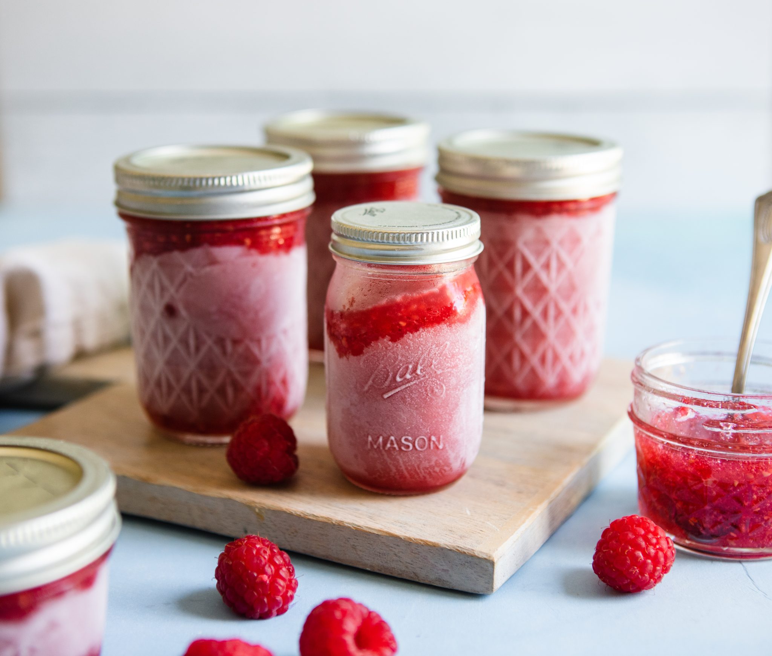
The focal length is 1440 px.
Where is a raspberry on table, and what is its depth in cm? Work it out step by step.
Location: (255, 578)
Edge pixels: (228, 543), (283, 613)
Apparent span = sqrt((283 - 228)**2 + (613 - 543)**2) = 89 px
Real span ~ 2.8 cm
Distance = focal length * real span / apparent span = 1440 * 2.8 / 89 = 45.3 cm
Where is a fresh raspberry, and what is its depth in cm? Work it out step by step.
Location: (225, 648)
Edge pixels: (187, 647), (272, 654)
Apparent span = sqrt((272 - 187)**2 + (654 - 647)**2) = 85 px
Real span ~ 2.4 cm
Distance = focal length * real span / apparent span = 1440 * 2.4 / 85 = 40.7 cm
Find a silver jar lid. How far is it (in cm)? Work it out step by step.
Location: (213, 182)
Edge pixels: (117, 184), (312, 181)
Apparent span = sqrt((312 - 117)**2 + (184 - 181)**2) = 195 px
Real span ~ 6.9 cm
Distance = focal length * real span / apparent span = 1440 * 6.9 / 195 = 51.0 cm
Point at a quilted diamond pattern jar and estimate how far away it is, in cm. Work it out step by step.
Location: (217, 282)
Edge pixels: (215, 148), (219, 442)
Apparent span = sqrt((219 - 215)**2 + (442 - 148)**2) = 294 px
Real span ~ 10.6 cm
Distance = focal length * real span / apparent span = 1440 * 10.6 / 294 = 51.9 cm
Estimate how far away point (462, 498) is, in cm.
49.6
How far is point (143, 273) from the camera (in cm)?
52.3
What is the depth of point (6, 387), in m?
0.618
